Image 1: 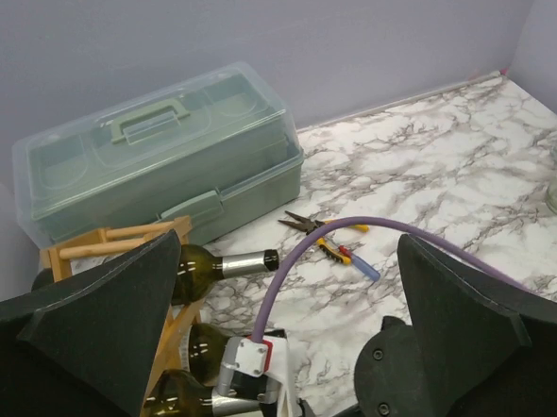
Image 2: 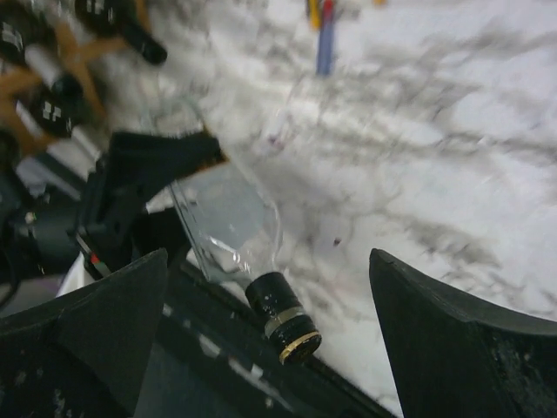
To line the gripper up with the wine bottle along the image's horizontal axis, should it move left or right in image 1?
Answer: Left.
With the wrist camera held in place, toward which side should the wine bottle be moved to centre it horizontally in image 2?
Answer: Right.
